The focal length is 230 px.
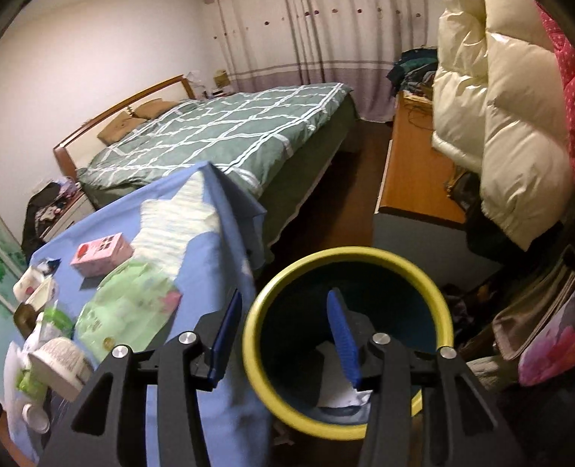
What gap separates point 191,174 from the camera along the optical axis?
0.396m

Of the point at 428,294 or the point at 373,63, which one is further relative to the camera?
the point at 373,63

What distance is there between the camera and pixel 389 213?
0.537 metres

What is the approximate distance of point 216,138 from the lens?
1113 mm

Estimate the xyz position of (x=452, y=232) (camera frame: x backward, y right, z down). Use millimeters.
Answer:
(-467, 407, -4)

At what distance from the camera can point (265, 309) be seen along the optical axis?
0.265 metres

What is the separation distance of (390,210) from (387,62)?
8.002 feet

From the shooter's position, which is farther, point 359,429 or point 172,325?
point 172,325

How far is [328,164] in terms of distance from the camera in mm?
1414

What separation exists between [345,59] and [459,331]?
2793 mm

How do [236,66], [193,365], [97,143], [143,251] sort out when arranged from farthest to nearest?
[236,66] → [97,143] → [143,251] → [193,365]

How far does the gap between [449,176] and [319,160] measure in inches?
32.28

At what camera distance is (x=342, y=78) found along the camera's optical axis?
2.249 m

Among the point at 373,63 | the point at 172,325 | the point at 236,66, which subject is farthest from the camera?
the point at 236,66

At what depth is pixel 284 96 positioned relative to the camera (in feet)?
5.285

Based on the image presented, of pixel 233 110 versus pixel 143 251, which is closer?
pixel 143 251

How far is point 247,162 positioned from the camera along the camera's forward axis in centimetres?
79.9

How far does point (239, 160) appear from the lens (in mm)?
806

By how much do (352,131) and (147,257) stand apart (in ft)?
8.423

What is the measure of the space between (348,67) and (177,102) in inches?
79.30

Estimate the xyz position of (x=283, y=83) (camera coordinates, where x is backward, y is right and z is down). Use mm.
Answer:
(-2594, -45, -1968)

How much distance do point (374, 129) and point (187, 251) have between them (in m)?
2.680

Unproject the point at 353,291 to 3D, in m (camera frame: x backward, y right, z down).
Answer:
(-0.321, 0.096, 0.085)
